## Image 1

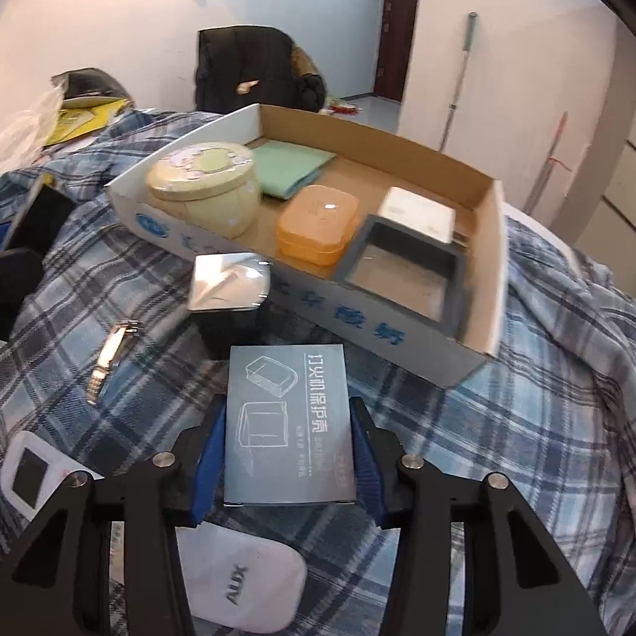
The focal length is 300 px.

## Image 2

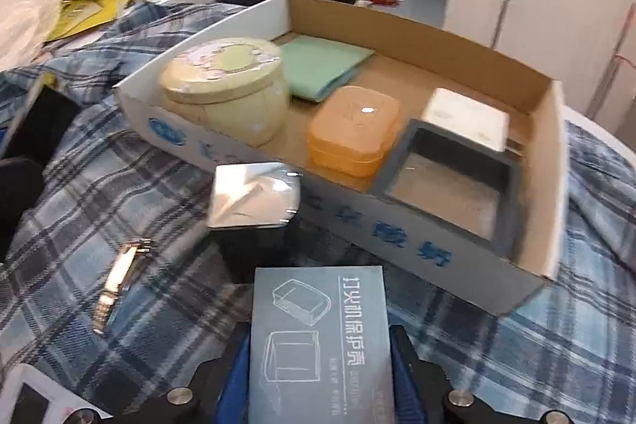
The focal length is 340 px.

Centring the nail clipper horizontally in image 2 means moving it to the right.
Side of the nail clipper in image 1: left.
